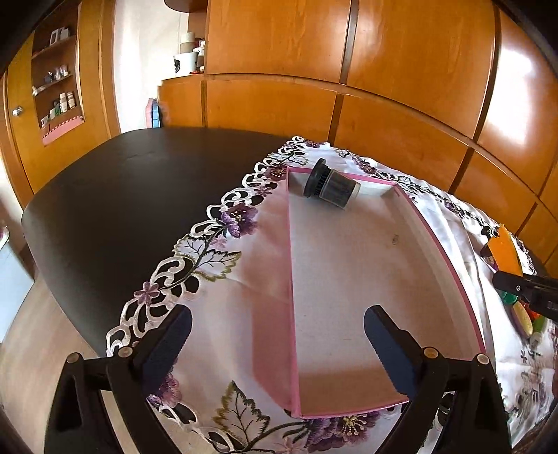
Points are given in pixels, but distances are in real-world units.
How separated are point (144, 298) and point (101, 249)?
0.396 ft

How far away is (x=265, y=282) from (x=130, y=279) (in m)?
0.143

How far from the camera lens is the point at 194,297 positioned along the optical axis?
0.179 m

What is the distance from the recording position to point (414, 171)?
1.557ft

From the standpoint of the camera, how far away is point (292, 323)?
0.142m

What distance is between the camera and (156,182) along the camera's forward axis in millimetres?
320

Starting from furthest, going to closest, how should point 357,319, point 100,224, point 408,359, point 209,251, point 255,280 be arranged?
point 100,224 > point 209,251 > point 255,280 > point 357,319 > point 408,359

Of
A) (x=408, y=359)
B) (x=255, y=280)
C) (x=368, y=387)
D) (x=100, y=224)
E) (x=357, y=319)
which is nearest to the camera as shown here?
(x=408, y=359)

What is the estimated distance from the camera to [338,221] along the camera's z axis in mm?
265

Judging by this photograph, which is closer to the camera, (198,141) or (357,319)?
(357,319)

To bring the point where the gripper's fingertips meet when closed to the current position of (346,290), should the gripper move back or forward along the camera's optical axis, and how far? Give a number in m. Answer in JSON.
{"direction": "forward", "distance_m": 0.063}

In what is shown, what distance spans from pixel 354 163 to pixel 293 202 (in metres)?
0.218

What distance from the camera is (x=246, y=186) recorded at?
0.313 m

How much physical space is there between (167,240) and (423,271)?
1.016 feet

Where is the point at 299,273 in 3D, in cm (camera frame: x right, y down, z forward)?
(2.1, 2.8, 20.4)

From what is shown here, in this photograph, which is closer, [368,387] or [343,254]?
[368,387]

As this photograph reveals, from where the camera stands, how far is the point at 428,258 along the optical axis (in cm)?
22.8

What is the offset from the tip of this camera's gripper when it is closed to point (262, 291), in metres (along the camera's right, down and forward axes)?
(-0.013, 0.008, 0.059)

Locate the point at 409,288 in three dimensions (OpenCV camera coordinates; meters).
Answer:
(0.144, 0.049, 0.199)

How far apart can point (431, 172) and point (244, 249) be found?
21.62 inches

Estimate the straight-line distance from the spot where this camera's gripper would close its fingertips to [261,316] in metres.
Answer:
0.050

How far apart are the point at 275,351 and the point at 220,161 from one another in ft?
1.131

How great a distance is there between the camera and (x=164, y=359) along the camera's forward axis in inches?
2.85

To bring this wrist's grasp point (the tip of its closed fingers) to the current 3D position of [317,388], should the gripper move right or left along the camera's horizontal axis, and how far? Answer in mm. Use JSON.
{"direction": "right", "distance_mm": 30}

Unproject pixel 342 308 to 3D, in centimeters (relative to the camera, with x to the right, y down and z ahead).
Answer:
(5.9, 5.8, 18.0)

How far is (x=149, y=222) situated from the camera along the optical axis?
248 millimetres

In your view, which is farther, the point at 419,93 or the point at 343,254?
the point at 419,93
